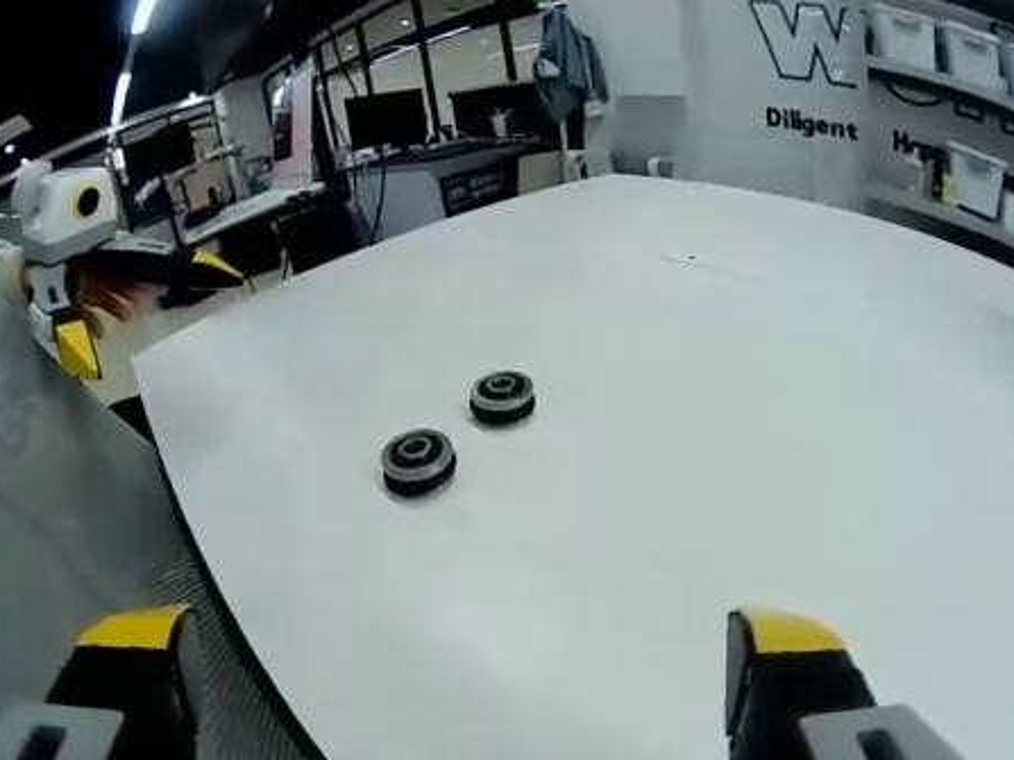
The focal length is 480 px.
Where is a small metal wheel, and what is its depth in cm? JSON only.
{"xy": [416, 459], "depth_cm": 26.5}
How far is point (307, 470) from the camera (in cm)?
30.1
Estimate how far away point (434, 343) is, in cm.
42.5
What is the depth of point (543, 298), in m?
0.473
